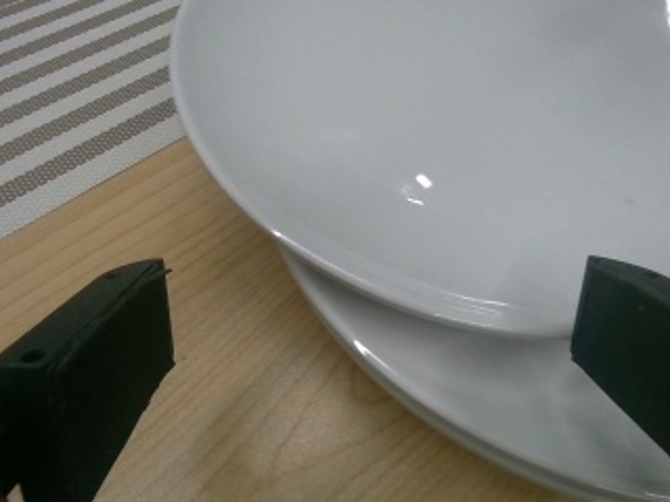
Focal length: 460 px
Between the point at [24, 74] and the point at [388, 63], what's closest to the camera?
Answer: The point at [388, 63].
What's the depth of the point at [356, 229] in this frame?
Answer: ~12.2 centimeters.
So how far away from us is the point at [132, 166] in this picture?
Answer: ~17.1 centimeters.
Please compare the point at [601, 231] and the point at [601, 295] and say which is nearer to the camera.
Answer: The point at [601, 295].
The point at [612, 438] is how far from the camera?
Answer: ~8.6 centimeters.
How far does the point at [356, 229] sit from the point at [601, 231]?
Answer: ~6.9 centimeters.
